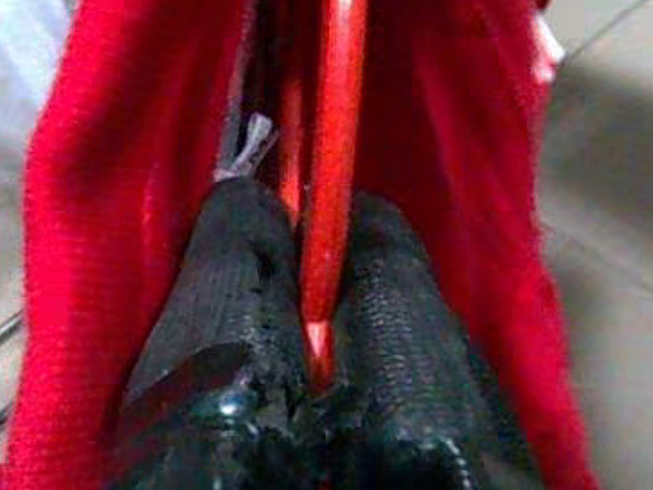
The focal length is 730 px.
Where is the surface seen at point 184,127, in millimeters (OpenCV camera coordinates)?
(-17, -14, 87)

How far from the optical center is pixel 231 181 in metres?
0.096

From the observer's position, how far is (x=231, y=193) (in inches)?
3.53

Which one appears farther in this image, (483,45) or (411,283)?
(483,45)

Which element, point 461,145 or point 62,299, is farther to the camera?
point 461,145

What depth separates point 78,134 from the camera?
0.247ft

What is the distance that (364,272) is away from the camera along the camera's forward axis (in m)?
0.074

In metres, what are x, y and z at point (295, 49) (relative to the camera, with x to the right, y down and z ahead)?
(-0.005, -0.029, 0.108)

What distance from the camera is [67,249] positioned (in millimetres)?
74

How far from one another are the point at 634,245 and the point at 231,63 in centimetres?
88.2

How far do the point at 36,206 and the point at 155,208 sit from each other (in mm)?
14

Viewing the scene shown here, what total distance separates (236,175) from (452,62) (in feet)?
0.135

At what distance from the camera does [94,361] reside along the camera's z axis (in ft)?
0.240

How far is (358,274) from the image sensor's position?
7.5 centimetres

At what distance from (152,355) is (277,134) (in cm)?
5.4

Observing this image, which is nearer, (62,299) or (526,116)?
(62,299)

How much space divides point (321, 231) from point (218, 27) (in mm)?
33

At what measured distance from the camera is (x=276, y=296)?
0.069 meters

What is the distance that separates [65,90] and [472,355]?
0.050 meters

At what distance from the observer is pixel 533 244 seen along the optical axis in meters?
0.134

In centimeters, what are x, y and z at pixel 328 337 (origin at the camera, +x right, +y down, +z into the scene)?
(0.0, 0.9, 7.1)
